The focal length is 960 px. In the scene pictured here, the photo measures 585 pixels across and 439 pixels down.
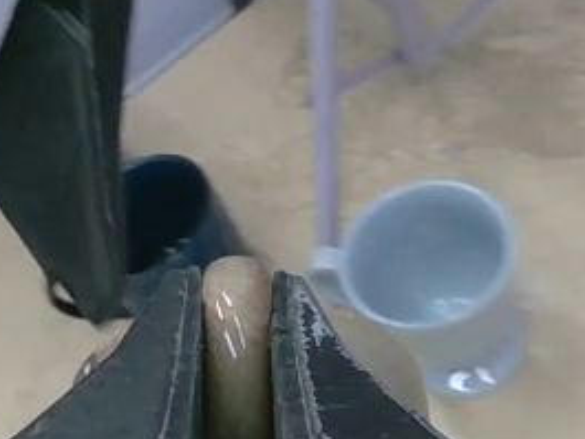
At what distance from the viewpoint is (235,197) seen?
0.663m

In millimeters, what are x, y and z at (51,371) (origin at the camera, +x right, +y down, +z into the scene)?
(-158, 99, 626)

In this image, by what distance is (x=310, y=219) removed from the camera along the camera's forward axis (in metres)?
0.630

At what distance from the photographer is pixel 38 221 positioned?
22.6cm

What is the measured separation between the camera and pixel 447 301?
1.717 ft

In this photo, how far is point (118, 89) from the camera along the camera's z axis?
0.222 metres

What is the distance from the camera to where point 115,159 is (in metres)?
0.218

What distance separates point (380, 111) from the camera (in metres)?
0.666

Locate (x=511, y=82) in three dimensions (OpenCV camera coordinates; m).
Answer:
(0.144, -0.091, 0.641)

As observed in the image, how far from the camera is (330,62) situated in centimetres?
51.3

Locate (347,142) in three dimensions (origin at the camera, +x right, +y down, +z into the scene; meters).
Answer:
(0.037, -0.053, 0.658)

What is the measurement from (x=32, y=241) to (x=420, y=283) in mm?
319

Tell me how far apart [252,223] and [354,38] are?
172mm

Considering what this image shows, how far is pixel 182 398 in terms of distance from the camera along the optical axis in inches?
3.94

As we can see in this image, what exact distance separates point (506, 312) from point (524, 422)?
0.068 m
